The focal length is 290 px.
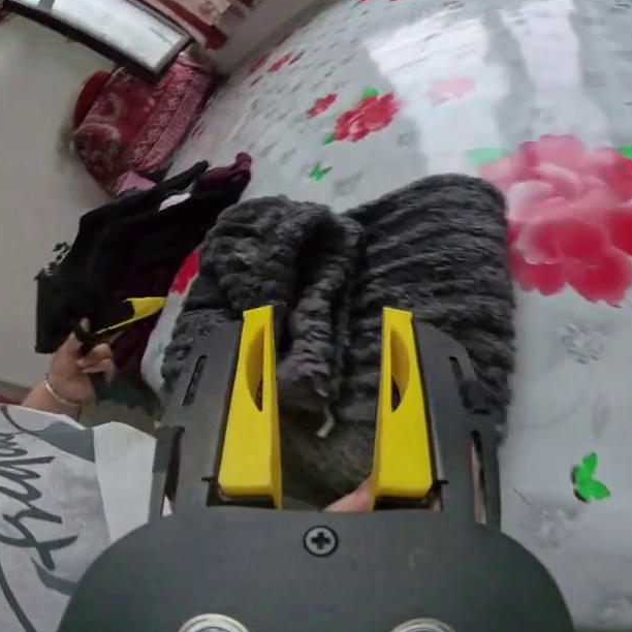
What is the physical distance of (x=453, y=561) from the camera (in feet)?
0.128

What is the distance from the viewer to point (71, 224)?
1.509 metres

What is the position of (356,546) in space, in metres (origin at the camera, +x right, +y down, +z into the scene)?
(0.008, 0.042, 0.043)

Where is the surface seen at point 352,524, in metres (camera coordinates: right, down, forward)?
(0.007, 0.039, 0.047)

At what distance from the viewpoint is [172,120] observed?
1.535 metres

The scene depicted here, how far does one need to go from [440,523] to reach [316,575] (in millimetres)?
26

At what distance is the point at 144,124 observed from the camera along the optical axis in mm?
1440

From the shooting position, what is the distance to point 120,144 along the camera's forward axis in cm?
139.8

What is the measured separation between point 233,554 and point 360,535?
0.078ft

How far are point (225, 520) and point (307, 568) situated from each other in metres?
0.018

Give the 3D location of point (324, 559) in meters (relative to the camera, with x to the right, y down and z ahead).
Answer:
(0.002, 0.044, 0.041)

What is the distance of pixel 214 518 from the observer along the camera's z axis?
4.7 centimetres

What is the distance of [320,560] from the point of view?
41 mm

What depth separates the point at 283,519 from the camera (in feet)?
0.155

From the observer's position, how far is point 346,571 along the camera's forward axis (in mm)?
39
